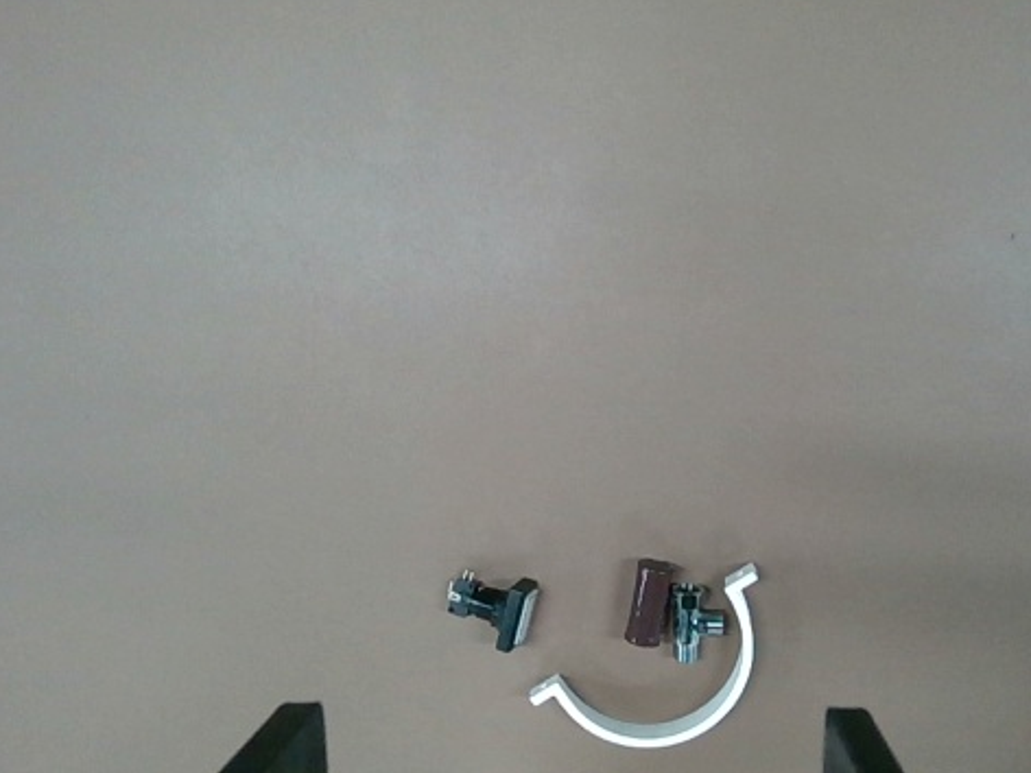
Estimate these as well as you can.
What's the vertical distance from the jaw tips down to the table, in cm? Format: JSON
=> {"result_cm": 47.9}
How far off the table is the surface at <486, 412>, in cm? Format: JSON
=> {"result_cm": 0.0}
